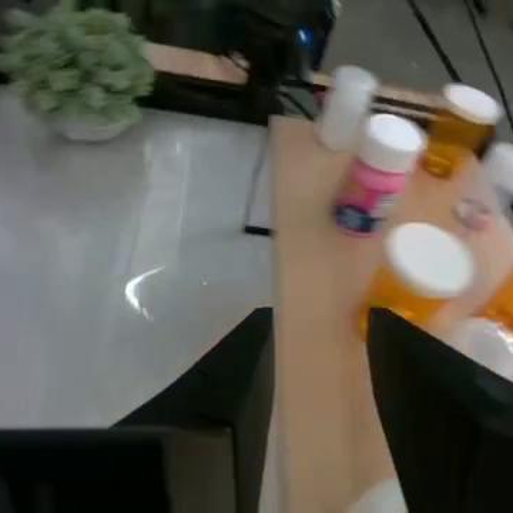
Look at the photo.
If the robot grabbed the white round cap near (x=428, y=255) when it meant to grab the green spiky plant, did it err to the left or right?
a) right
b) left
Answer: a
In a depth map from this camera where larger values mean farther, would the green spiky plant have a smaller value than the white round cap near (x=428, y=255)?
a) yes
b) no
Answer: b
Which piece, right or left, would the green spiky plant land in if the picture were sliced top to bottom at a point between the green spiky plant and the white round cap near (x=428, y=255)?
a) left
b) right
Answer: a
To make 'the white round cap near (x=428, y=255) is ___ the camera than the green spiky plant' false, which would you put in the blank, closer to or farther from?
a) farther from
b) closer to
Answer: a
